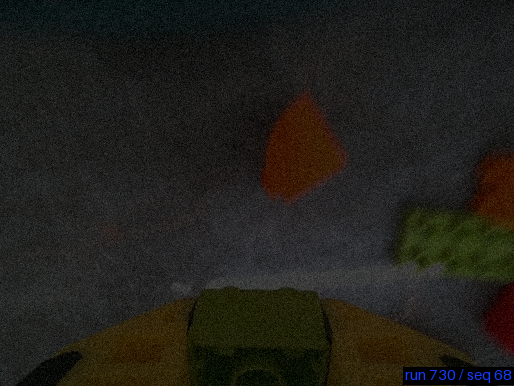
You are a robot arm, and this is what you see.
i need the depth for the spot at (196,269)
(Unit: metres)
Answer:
0.171
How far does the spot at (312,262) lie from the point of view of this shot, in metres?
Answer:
0.172
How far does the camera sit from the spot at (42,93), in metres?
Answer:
0.150
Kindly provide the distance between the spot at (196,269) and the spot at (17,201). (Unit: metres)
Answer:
0.094
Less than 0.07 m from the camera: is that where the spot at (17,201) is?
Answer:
Nope
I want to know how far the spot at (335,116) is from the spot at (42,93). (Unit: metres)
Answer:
0.137
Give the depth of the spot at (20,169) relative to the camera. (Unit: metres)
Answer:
0.157
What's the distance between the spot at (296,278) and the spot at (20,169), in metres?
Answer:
0.147
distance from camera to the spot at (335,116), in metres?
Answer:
0.157
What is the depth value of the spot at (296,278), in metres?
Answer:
0.174
